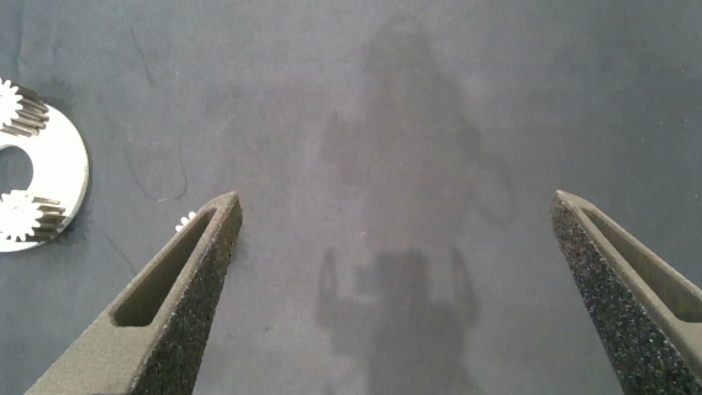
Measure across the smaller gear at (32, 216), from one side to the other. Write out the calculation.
Real size ≈ 3.7 cm
Edge pixels: (30, 239), (34, 195)
Apparent size = sqrt((34 - 30)^2 + (239 - 195)^2) = 44 px
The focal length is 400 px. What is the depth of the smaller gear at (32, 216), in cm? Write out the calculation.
Distance = focal length * real size / apparent size = 400 * 3.7 / 44 = 33.6 cm
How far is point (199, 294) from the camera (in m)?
0.093
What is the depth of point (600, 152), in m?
0.333
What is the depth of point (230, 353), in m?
0.339
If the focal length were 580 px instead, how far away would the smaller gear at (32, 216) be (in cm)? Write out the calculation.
Distance = focal length * real size / apparent size = 580 * 3.7 / 44 = 48.8 cm
